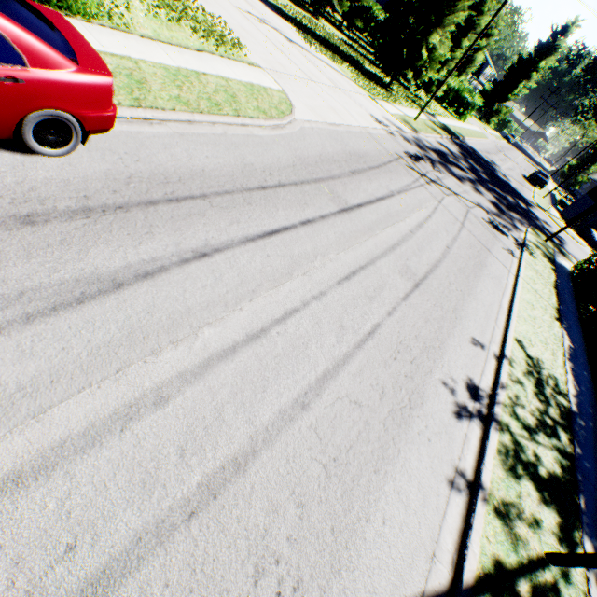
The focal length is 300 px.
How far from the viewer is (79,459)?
2617 millimetres

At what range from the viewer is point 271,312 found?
183 inches

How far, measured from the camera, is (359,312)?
5.74 meters

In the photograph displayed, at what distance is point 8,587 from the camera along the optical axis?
2.07 meters

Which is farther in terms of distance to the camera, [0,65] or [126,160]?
[126,160]

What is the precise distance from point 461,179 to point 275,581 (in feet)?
66.6

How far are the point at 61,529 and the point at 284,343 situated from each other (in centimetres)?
289

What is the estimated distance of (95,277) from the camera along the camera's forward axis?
3.61 meters

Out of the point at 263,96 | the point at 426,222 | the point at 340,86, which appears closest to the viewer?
the point at 263,96

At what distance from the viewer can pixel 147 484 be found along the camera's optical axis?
2.74m

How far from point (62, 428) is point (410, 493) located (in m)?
4.16

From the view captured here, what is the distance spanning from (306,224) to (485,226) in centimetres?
1177

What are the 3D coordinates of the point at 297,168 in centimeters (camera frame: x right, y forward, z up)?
(-4, 796, 347)

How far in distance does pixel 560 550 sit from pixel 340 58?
26619 mm

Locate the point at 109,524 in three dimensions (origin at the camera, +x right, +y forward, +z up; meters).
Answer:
(-1.57, 2.48, -1.88)

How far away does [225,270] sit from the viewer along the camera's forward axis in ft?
15.3

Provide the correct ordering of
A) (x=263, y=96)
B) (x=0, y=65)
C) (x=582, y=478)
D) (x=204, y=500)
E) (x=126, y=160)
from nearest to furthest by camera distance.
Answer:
(x=204, y=500), (x=0, y=65), (x=126, y=160), (x=582, y=478), (x=263, y=96)

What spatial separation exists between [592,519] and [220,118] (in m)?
11.2

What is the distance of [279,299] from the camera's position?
489 cm

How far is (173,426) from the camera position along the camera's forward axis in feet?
10.2

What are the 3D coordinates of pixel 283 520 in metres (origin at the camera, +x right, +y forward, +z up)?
(-0.16, 3.12, -2.31)

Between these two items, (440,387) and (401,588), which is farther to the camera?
(440,387)
